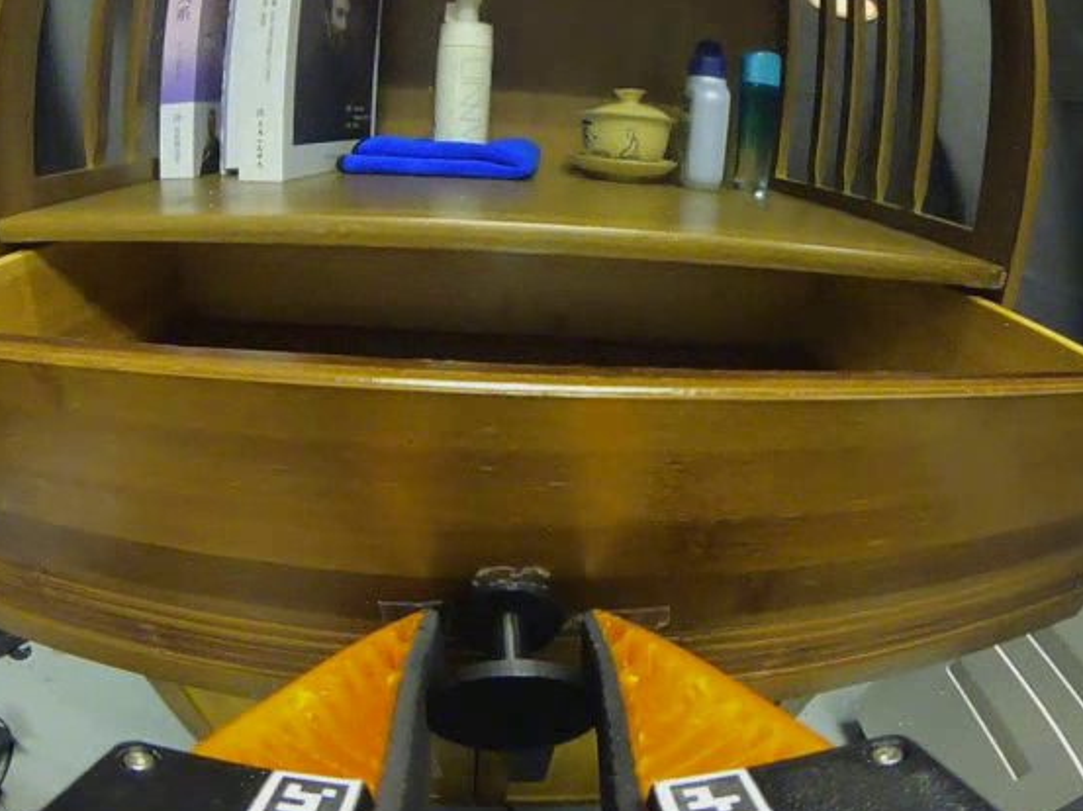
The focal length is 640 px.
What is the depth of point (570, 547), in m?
0.141
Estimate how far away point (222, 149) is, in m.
0.413
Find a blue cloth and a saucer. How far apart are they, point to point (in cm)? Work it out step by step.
Blue cloth: at (390, 151), depth ≈ 43.6 cm
Saucer: at (600, 167), depth ≈ 47.1 cm
Difference across the image ≈ 15.5 cm
Depth difference = 47.1 − 43.6 = 3.5 cm
Distance = √(difference across the image² + depth difference²) = √(15.5² + 3.5²) = 15.9 cm
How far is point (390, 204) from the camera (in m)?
0.297
